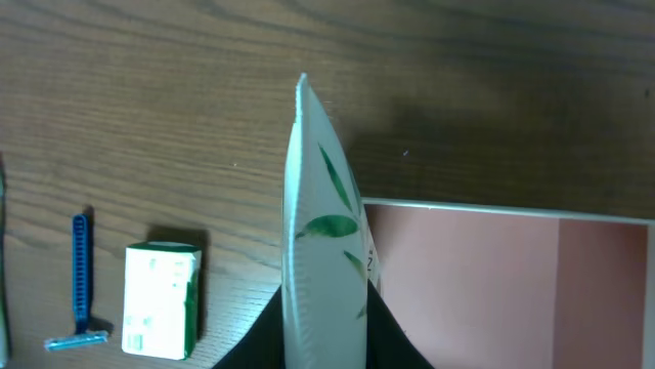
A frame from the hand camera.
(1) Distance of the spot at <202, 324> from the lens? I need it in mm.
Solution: 282 mm
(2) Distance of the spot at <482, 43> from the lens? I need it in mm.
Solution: 261 mm
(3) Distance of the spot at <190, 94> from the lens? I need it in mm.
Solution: 287 mm
